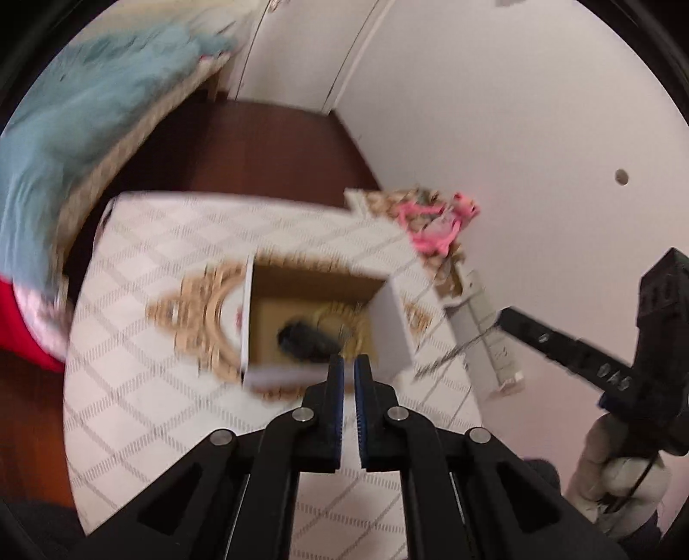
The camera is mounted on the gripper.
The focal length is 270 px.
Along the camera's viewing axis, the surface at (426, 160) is 104.7 centimeters out.
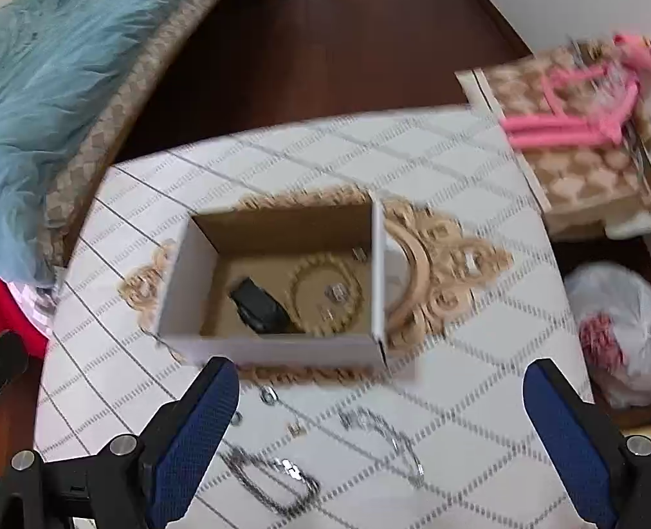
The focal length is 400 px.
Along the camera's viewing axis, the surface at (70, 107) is 56.1 centimeters out.
